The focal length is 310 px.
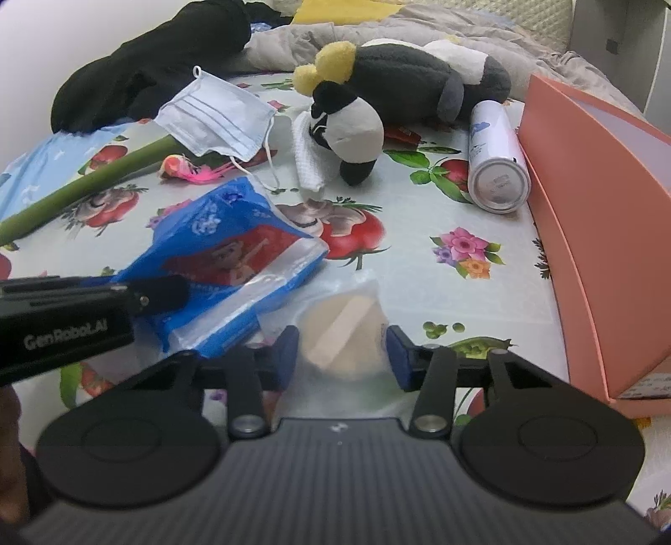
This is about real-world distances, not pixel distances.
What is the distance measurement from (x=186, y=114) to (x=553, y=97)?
1.332 feet

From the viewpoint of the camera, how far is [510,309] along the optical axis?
0.619 ft

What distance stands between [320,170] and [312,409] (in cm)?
20.8

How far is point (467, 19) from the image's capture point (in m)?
0.749

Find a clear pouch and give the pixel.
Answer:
(342,331)

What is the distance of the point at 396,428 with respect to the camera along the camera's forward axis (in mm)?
60

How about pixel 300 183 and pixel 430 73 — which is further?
pixel 430 73

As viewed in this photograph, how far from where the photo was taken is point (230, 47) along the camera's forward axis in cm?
53.5

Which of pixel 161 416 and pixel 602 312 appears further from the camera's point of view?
pixel 602 312

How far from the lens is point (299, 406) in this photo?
0.144 metres

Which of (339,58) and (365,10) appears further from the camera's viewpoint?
(365,10)

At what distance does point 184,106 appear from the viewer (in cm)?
32.1

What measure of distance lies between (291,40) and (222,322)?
2.251 feet

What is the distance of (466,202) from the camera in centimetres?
27.8

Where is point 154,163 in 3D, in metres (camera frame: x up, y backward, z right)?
(0.120, -0.319, -0.227)

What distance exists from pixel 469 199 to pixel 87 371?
35.0 cm

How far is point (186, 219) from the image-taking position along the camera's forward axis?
15.0 centimetres

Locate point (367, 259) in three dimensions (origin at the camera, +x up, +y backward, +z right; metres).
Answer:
(0.001, -0.222, 0.020)
